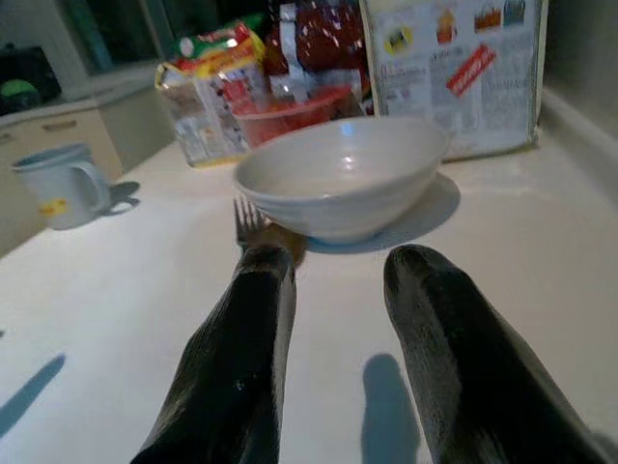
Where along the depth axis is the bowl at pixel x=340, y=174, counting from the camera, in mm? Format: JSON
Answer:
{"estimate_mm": 337}
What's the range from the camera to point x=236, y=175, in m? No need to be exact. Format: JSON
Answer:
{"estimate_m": 0.29}
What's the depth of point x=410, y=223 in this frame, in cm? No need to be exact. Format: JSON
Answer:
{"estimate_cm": 30}
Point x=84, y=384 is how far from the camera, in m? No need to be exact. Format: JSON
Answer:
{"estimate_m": 0.22}
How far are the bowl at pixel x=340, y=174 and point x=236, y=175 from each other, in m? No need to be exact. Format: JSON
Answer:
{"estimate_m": 0.10}
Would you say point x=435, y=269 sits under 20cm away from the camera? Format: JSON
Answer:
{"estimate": true}
